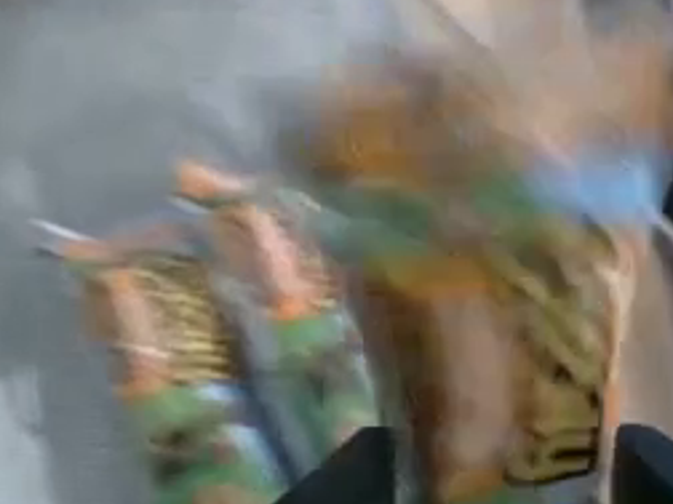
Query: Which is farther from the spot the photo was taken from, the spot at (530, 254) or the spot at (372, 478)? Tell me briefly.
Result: the spot at (530, 254)
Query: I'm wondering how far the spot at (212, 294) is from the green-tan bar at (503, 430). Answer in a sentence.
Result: It's about 10.1 centimeters.
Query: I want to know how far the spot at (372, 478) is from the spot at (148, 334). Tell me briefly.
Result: Straight line: 11.8 centimeters.
